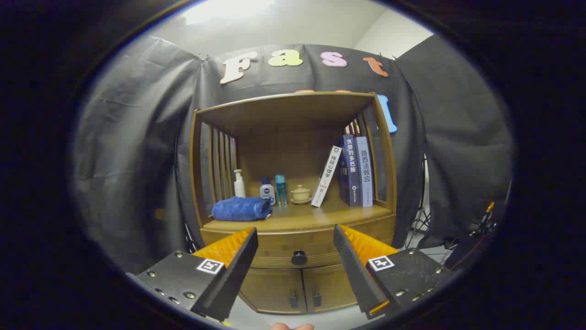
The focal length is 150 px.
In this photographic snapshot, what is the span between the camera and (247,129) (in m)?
0.60

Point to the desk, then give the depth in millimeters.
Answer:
(316, 216), 415 millimeters

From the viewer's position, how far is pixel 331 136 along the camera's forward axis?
71.2 cm

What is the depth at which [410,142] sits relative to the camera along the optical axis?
80.6 cm

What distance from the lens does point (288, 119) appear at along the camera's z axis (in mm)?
542

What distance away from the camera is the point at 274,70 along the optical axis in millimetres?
756

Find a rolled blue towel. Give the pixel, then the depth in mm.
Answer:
(241, 208), 402 mm

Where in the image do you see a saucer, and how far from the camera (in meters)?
(302, 202), 0.594 meters

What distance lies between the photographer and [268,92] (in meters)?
0.76

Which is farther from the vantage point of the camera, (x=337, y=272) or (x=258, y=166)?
(x=258, y=166)

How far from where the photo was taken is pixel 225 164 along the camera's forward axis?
0.57m

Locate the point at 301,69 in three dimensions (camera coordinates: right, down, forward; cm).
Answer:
(3.4, -76.0, 76.5)

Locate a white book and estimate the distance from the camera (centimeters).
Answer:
[326, 176], 52.8 centimeters

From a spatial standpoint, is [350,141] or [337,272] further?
[350,141]

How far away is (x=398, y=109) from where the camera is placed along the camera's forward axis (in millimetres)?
803

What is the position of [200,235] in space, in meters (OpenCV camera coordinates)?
(-0.553, 0.423, 0.658)

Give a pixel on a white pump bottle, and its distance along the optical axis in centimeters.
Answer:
(239, 184), 59.5 centimeters

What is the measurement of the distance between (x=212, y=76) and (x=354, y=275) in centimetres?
123.7

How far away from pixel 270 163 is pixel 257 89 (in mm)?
530

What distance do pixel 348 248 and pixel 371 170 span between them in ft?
1.36

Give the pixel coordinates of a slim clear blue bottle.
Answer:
(280, 189)

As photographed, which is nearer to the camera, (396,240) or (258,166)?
(258,166)

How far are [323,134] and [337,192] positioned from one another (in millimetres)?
329
